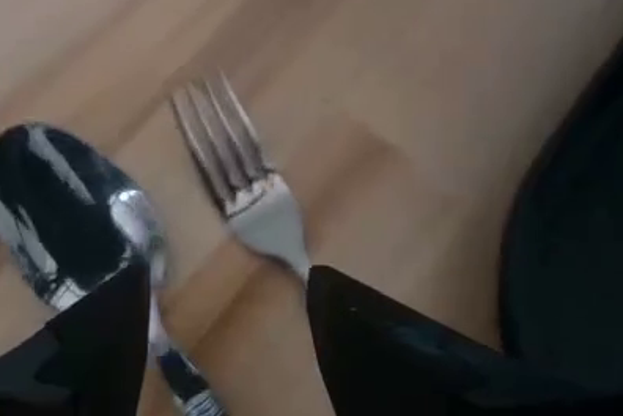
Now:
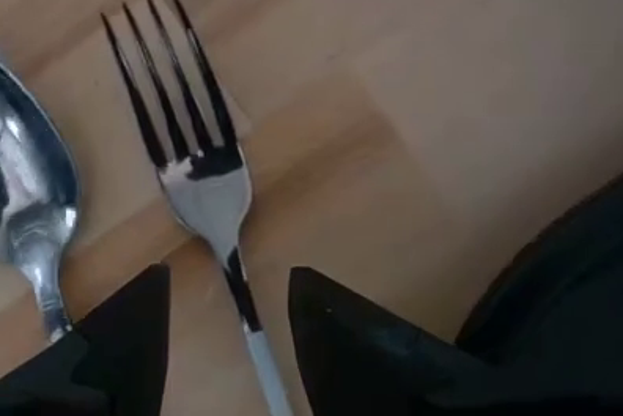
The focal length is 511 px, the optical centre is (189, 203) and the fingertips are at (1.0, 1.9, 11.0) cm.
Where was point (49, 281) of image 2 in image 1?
[157, 326]
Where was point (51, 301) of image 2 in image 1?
[162, 345]
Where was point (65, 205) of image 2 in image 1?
[152, 257]
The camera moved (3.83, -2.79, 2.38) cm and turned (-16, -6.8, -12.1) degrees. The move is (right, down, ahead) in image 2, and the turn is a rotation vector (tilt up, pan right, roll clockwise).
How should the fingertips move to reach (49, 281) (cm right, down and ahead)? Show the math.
Same point in image 1: (157, 326)
Lens distortion: small
With the camera's turn undone = (157, 326) rotated by (16, 6.8, 12.1) degrees = (208, 179)
Parallax in x = 208 - 49 = 159 px
Pixels from centre = 208 - 189 = 19 px
Depth = (focal length * move right - pixels from centre * move ahead) / parallax = (511 * 3.83 - 19 * 2.38) / 159 = (1957.13 - 45.22) / 159 = 1911.91 / 159 = 12.0 cm
Right of the camera = (x - centre x) * depth / focal length = (49 - 189) * 12.0 / 511 = -3.3 cm
Down from the camera = (y - centre y) * depth / focal length = (281 - 203) * 12.0 / 511 = 1.8 cm
From the fingertips = (right, down, depth) - fingertips = (-3.3, 1.8, 12.0) - (1.0, 1.9, 11.0) = (-4.3, -0.1, 1.0) cm
Between the fingers? maybe
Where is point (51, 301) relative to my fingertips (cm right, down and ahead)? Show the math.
Same point in image 1: (162, 345)
Lens distortion: small
With the camera's turn undone = (162, 345) rotated by (16, 6.8, 12.1) degrees = (209, 197)
Parallax in x = 209 - 51 = 158 px
Pixels from centre = 209 - 189 = 20 px
Depth = (focal length * move right - pixels from centre * move ahead) / parallax = (511 * 3.83 - 20 * 2.38) / 158 = (1957.13 - 47.6) / 158 = 1909.53 / 158 = 12.1 cm
Right of the camera = (x - centre x) * depth / focal length = (51 - 189) * 12.1 / 511 = -3.3 cm
Down from the camera = (y - centre y) * depth / focal length = (301 - 203) * 12.1 / 511 = 2.3 cm
From the fingertips = (right, down, depth) - fingertips = (-3.3, 2.3, 12.1) - (1.0, 1.9, 11.0) = (-4.3, 0.4, 1.1) cm
Between the fingers? maybe
